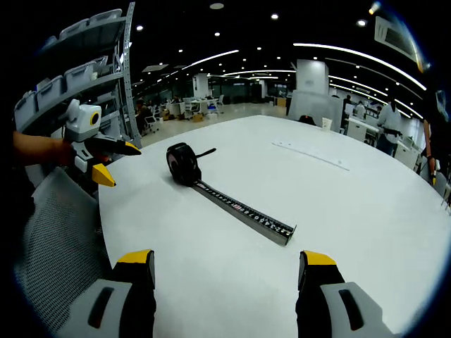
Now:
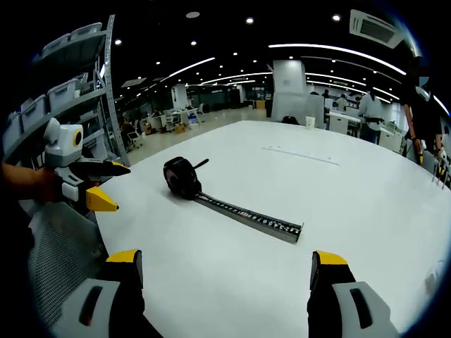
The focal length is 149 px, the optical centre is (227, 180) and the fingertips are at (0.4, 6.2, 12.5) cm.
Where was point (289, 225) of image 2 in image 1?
[280, 225]
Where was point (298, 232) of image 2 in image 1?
[289, 234]
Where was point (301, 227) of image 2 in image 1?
[293, 230]
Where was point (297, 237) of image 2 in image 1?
[286, 240]
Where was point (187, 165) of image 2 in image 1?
[188, 152]
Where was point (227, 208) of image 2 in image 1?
[221, 199]
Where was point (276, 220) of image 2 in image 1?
[268, 218]
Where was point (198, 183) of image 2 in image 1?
[198, 171]
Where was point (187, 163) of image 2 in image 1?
[189, 150]
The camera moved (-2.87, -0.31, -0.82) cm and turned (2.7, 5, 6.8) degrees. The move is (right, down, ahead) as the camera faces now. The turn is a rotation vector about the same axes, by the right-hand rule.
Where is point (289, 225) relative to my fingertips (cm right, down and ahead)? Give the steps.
Same point in image 1: (280, 225)
Lens distortion: too large to triangulate
Depth ≈ 21.7 cm
Right of the camera ≈ 9.8 cm
Down from the camera ≈ 7.3 cm
From the fingertips = (right, down, depth) − fingertips = (9.8, 7.3, 21.7) − (0.4, 6.2, 12.5) = (9.4, 1.1, 9.2) cm
Between the fingers? no
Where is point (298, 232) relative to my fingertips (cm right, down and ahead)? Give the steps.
Same point in image 1: (289, 234)
Lens distortion: too large to triangulate
Depth ≈ 20.2 cm
Right of the camera ≈ 10.9 cm
Down from the camera ≈ 8.0 cm
From the fingertips = (right, down, depth) − fingertips = (10.9, 8.0, 20.2) − (0.4, 6.2, 12.5) = (10.5, 1.8, 7.7) cm
Between the fingers? no
